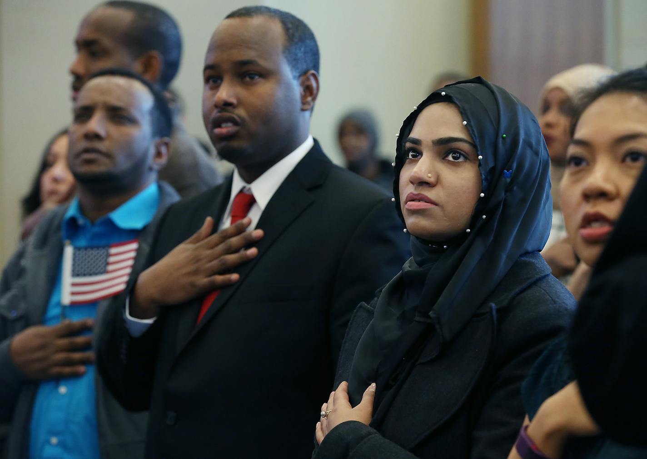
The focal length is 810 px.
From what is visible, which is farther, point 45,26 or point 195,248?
point 45,26

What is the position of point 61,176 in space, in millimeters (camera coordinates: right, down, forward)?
(-1323, -266, 4086)

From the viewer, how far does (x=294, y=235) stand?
218cm

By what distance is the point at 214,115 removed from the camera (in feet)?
7.61

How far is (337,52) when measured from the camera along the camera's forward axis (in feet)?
21.8

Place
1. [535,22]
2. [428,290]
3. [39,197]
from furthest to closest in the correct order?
1. [535,22]
2. [39,197]
3. [428,290]

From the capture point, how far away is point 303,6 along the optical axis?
637 centimetres

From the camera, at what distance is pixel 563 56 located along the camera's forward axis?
21.2 feet

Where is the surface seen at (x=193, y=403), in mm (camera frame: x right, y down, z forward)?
(-337, 450, 2092)

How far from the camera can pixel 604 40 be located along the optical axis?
20.9 feet

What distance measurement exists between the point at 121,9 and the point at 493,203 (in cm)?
254

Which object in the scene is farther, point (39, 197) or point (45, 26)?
point (45, 26)

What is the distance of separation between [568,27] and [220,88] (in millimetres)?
4783

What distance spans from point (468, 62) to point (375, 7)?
916mm

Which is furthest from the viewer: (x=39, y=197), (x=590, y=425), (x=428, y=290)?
(x=39, y=197)

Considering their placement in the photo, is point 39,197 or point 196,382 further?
point 39,197

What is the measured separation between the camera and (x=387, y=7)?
22.2 feet

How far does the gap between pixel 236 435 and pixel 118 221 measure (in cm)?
109

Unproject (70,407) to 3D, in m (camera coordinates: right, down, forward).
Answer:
(-0.83, 0.59, 2.67)

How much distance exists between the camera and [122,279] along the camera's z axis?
277cm

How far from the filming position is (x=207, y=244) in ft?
7.37

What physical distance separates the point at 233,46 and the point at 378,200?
633 millimetres

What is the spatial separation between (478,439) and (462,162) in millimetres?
543
